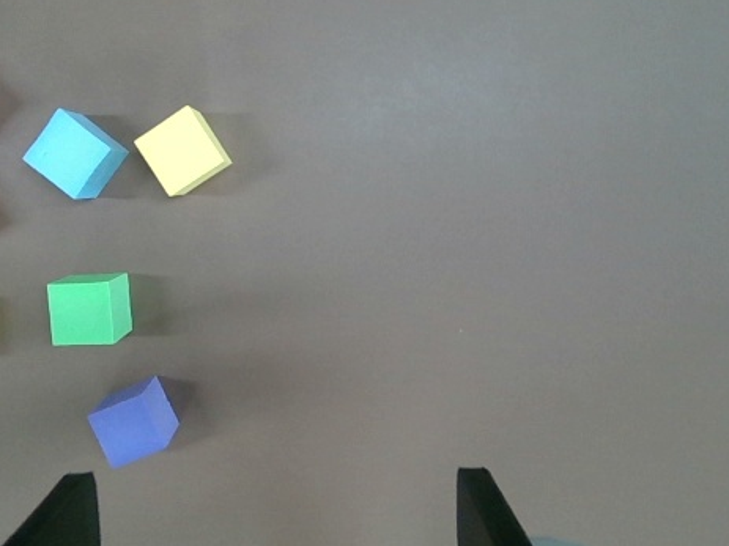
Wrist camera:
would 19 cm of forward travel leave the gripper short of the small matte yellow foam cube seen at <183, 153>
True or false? True.
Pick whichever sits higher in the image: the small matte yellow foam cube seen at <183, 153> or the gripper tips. The small matte yellow foam cube seen at <183, 153>.
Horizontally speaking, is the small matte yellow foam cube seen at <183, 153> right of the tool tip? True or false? False.
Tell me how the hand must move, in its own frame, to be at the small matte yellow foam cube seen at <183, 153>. Left by 10.9 cm, then up by 11.0 cm, then forward by 41.0 cm.
